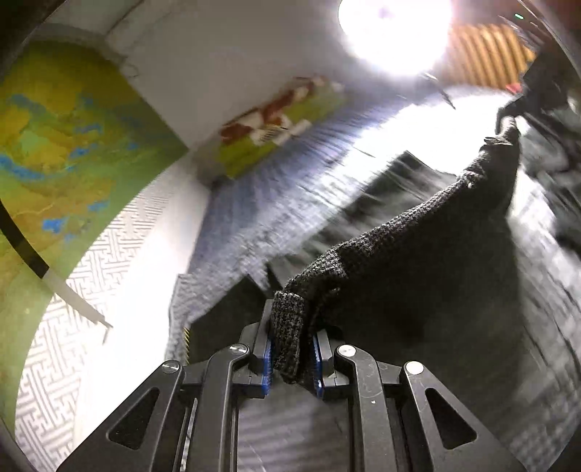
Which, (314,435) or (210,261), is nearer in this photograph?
(314,435)

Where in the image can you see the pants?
[417, 275]

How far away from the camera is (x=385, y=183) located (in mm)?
394

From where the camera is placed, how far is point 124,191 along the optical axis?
2.129 feet

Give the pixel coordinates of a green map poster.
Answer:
(61, 145)

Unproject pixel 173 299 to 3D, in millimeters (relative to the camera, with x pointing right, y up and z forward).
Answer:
(-398, -180, 672)

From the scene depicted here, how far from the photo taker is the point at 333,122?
832 millimetres

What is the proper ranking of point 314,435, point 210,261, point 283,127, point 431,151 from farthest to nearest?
1. point 283,127
2. point 210,261
3. point 431,151
4. point 314,435

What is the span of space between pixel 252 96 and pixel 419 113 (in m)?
0.887

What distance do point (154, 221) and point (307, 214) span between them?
63.4cm

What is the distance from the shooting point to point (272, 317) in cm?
9.4

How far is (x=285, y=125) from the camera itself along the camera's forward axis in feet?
3.448

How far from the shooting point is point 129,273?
0.549 metres

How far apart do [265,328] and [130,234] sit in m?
0.750

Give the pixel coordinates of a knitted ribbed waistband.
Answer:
(399, 232)

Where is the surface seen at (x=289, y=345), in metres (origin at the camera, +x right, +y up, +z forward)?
(-0.001, -0.042, 0.088)

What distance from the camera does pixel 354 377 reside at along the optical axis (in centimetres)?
6.1

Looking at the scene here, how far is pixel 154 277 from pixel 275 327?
0.724 meters

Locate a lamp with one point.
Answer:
[395, 32]

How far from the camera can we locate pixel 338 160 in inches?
22.79

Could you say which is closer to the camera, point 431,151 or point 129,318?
point 431,151

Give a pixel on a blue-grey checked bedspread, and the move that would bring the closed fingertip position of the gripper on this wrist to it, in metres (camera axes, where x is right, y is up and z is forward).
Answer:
(254, 203), offset (-0.125, 0.181, 0.614)
